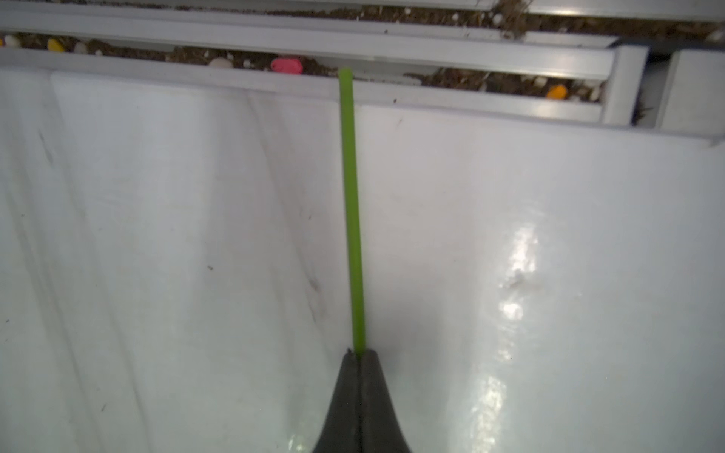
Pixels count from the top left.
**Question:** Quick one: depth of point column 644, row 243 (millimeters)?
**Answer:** 81mm

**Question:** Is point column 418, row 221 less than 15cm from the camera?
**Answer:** yes

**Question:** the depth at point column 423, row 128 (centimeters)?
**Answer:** 9cm

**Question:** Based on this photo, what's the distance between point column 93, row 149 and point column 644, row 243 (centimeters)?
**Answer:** 22cm

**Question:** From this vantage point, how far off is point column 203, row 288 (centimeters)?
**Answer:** 11cm

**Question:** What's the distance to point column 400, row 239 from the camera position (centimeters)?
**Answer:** 9cm

